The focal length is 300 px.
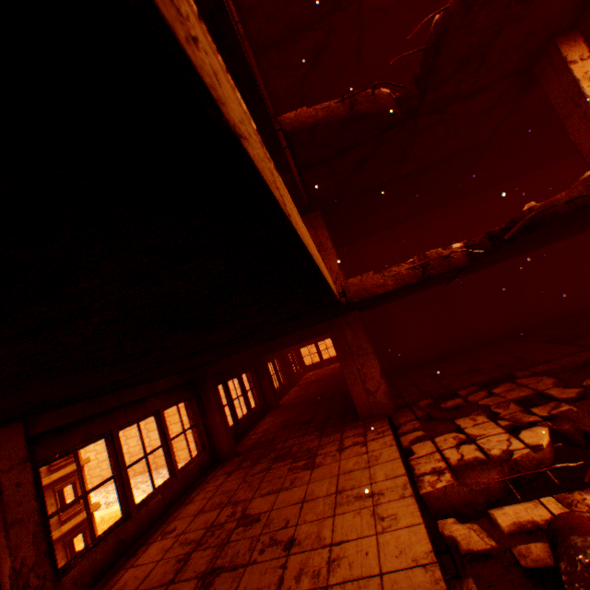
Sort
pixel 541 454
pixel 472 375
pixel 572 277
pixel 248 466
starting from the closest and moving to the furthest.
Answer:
1. pixel 541 454
2. pixel 248 466
3. pixel 472 375
4. pixel 572 277

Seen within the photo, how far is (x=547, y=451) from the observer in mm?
4168

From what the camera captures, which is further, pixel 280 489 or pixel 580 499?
pixel 280 489

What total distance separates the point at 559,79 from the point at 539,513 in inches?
260

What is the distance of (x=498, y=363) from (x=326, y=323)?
490 cm

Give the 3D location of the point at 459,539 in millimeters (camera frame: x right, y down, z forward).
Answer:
(1708, 2541, 3062)

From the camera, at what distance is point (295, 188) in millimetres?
6723

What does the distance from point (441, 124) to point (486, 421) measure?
19.8ft

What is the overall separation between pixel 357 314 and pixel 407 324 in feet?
17.9

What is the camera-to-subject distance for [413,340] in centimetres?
1219

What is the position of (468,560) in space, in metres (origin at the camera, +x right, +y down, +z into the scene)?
(1.68, 2.57, 2.86)

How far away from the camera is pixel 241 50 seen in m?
3.34

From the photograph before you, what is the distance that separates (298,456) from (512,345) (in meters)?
7.86

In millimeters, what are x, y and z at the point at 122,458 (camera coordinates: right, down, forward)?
(-3216, 3044, 5488)

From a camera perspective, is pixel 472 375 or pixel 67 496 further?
pixel 67 496

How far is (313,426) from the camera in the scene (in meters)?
8.41

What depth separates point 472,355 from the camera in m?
10.1

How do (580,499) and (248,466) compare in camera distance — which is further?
(248,466)

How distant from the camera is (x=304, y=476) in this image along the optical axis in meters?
5.52

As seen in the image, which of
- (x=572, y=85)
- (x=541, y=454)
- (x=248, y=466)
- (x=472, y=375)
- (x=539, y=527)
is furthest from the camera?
(x=472, y=375)

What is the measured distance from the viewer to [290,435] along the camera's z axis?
8312mm

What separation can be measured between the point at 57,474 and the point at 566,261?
29.5 meters

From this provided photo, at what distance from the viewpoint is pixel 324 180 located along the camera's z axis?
22.5 ft
